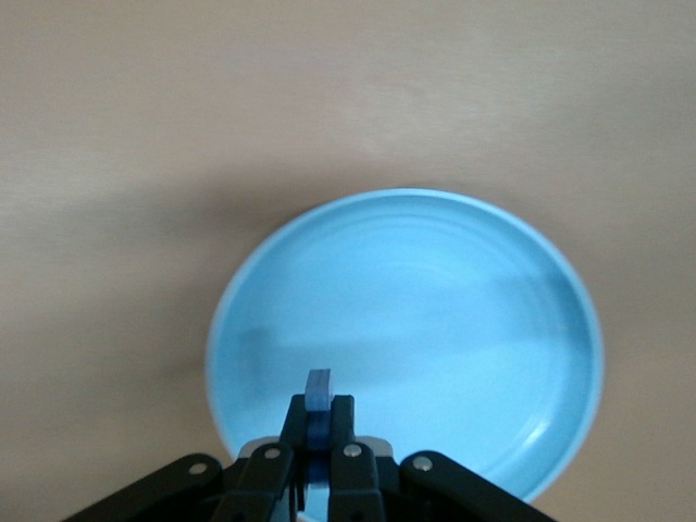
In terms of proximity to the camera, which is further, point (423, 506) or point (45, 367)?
point (45, 367)

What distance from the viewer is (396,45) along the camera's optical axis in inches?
7.79

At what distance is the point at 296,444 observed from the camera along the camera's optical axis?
0.412 feet

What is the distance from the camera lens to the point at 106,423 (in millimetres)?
249

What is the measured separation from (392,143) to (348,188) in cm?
3.1

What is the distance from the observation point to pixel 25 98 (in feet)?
0.68

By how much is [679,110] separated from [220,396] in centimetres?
26.8

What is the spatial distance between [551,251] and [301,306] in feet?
0.41

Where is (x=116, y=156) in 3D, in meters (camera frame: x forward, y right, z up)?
(0.212, -0.119, 0.054)

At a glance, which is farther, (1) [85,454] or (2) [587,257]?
(1) [85,454]

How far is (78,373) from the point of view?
0.792 ft

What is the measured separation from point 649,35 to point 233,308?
9.28 inches

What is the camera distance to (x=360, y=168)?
21.2 cm

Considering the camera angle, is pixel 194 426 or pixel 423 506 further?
pixel 194 426

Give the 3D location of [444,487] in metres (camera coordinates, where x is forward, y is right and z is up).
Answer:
(0.099, 0.022, -0.053)

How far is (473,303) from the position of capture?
223mm

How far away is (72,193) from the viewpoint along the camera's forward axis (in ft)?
0.71

